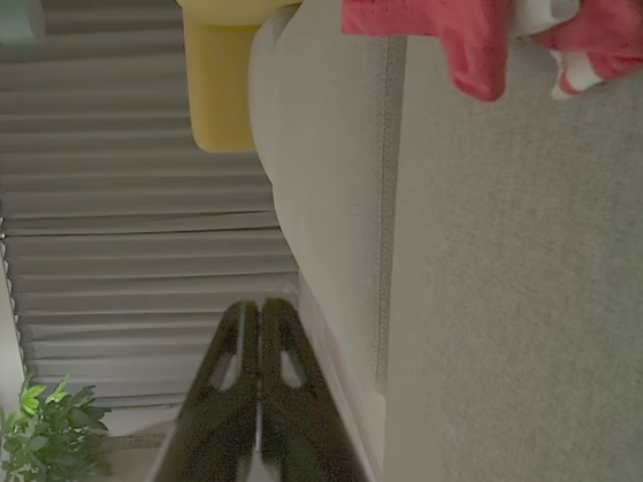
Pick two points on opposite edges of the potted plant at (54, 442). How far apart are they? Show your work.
Real size ≈ 64.3 cm
Opposite edges: (18, 402), (88, 479)
Apparent size = sqrt((88 - 18)^2 + (479 - 402)^2) = 104 px
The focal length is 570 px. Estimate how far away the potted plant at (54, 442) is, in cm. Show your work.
Distance = focal length * real size / apparent size = 570 * 64.3 / 104 = 352.4 cm
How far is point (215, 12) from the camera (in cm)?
199.6
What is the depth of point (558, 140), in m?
0.186
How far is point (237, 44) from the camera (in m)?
2.630
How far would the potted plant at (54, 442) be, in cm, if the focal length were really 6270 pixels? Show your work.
Distance = focal length * real size / apparent size = 6270 * 64.3 / 104 = 3876.5 cm
